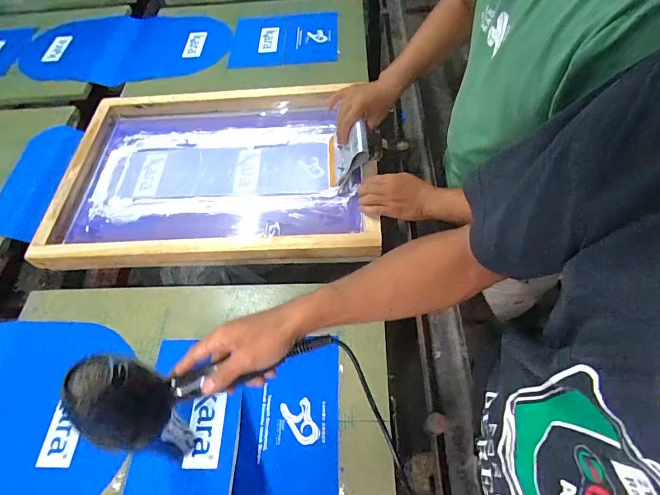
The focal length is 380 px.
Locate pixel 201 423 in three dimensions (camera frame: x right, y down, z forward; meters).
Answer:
(-0.188, 0.259, 0.565)

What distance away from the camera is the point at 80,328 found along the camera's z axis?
662mm

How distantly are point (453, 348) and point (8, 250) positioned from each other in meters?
0.86

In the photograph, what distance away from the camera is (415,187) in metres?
0.67

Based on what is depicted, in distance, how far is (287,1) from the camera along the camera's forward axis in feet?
3.70

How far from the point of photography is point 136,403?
0.40 m

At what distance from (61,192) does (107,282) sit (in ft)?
0.69

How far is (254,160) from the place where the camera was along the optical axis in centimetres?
83.4

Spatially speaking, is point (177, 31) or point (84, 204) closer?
point (84, 204)

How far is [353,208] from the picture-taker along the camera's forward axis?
75.0cm

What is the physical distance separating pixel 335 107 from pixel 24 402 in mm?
810

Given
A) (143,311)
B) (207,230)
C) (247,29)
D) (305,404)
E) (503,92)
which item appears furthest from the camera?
(247,29)

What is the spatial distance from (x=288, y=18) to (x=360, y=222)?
2.332 feet

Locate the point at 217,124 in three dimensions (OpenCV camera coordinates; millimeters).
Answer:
(-252, -276, 861)

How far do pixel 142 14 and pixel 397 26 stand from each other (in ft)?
2.50

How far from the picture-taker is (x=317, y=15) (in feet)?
3.54

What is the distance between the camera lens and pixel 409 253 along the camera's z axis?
0.43 meters

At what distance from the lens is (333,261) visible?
2.334 feet

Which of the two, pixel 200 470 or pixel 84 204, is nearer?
pixel 200 470

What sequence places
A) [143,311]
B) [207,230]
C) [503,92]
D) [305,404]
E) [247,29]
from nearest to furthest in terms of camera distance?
[503,92]
[305,404]
[143,311]
[207,230]
[247,29]

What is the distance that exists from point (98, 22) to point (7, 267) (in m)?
0.83

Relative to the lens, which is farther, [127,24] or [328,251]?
[127,24]

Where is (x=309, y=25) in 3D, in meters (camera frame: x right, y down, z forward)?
(-0.056, -0.618, 1.069)
